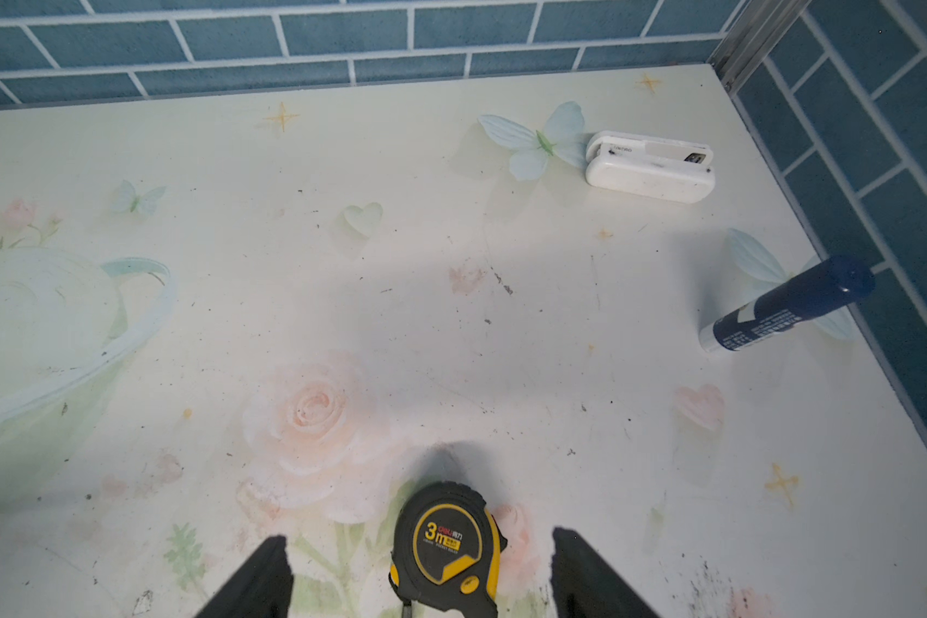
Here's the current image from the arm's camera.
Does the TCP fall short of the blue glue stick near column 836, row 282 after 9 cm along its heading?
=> yes
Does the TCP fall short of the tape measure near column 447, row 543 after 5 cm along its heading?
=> yes
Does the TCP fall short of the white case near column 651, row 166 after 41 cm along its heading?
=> no
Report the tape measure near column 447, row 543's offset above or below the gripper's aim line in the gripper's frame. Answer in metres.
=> 0.099 m down
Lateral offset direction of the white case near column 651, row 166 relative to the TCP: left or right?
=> right
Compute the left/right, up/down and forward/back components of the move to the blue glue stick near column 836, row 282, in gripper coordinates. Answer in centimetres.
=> 23.6 cm to the right, 2.3 cm up, 13.6 cm forward
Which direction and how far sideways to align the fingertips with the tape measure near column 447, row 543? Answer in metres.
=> 0.019 m to the right
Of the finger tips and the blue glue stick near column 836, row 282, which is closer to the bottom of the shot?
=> the finger tips
